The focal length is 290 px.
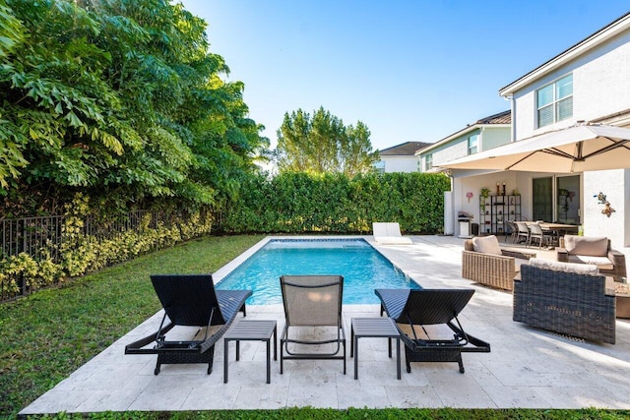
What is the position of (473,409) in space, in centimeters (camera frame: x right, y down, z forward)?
(142, 179, 257)

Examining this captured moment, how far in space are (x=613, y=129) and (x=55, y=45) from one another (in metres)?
9.72

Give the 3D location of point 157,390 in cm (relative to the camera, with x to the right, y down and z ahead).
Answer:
(-158, 181, 287)

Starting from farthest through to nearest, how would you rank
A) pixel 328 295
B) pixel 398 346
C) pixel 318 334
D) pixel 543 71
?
pixel 543 71 > pixel 318 334 > pixel 328 295 > pixel 398 346

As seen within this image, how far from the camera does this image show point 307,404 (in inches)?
104

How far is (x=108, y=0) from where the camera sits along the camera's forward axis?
20.8 feet

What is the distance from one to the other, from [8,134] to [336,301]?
517 cm

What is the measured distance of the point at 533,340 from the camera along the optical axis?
12.9ft

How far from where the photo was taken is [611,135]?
419 cm

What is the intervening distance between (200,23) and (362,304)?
38.5 ft

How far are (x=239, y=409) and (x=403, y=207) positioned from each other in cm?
1532

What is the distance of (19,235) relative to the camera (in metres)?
5.92

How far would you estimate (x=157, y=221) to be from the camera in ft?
37.9

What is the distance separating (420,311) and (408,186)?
14.2 meters

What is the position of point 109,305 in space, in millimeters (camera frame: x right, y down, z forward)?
(-3872, 1801, 5422)

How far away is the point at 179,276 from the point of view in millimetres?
3330

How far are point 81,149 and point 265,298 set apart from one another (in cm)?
497

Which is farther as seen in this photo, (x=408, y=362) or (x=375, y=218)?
(x=375, y=218)

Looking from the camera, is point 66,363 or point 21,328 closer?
point 66,363

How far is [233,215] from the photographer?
16953mm

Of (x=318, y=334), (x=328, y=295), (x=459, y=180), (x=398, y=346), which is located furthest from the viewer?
(x=459, y=180)

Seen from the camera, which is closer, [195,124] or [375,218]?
[195,124]

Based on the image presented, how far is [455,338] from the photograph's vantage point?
10.9 ft
